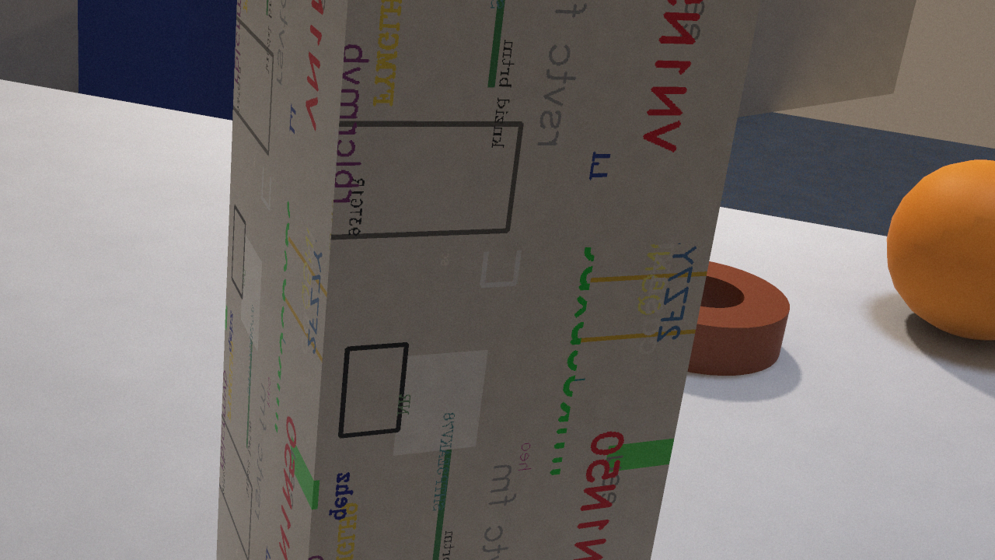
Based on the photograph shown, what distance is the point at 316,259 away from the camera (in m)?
0.20

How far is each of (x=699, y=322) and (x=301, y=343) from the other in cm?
24.9

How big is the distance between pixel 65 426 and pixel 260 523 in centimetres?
13.6

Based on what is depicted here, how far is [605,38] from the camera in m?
0.20

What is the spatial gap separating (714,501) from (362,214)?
0.20 metres

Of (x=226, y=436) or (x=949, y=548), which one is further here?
(x=949, y=548)

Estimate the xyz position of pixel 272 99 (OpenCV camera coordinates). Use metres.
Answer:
(-0.041, -0.033, 0.225)

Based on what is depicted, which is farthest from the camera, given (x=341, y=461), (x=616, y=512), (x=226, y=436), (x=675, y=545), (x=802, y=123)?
(x=802, y=123)

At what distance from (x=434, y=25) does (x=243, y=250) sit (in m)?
0.09

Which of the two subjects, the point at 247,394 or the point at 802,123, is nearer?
the point at 247,394

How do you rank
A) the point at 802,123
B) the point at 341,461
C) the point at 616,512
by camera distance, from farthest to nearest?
the point at 802,123, the point at 616,512, the point at 341,461

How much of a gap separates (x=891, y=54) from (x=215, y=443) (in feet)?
17.43

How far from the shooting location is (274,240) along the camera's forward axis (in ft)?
0.75

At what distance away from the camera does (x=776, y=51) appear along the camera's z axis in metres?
4.70

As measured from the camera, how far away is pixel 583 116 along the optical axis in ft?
0.67

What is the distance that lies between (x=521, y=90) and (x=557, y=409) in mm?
61

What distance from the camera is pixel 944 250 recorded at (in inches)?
18.66

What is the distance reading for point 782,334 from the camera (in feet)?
1.50

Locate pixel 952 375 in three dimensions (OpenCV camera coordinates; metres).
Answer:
(0.172, 0.036, 0.470)

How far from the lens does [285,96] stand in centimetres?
21.6

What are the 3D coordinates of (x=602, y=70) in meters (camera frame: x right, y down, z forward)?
(0.017, -0.034, 0.202)

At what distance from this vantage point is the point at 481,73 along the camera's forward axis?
0.19m

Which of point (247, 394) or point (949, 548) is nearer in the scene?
point (247, 394)
